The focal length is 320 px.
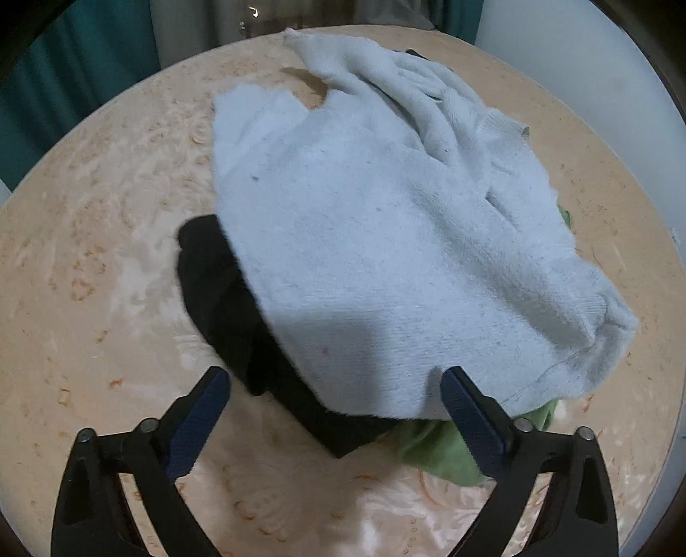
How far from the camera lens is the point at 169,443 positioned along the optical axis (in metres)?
0.065

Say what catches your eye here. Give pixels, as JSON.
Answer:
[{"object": "crumpled pale blue sweater", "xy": [386, 223]}, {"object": "green garment", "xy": [437, 446]}, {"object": "black garment", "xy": [240, 317]}]

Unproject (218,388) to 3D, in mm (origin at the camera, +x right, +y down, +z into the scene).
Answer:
(-42, 32, 97)

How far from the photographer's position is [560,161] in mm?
328

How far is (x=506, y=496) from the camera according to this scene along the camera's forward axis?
0.165ft

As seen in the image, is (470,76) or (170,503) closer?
(170,503)

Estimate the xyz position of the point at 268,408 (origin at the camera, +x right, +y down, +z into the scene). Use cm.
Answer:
(-4.8, 7.4, 19.1)

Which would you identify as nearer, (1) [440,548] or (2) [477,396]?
(2) [477,396]

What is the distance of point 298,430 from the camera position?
0.614ft

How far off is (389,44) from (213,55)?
298 mm

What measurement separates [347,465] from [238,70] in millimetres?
489

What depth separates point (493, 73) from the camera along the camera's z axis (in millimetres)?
413

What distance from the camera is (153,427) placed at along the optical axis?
0.226 ft

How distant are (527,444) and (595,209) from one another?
0.382m

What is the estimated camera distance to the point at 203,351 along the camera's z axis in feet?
0.676

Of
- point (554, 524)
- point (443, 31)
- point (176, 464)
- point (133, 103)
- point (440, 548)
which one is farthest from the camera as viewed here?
point (443, 31)

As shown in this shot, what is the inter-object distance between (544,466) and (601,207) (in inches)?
15.71

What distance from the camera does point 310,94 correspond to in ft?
1.095
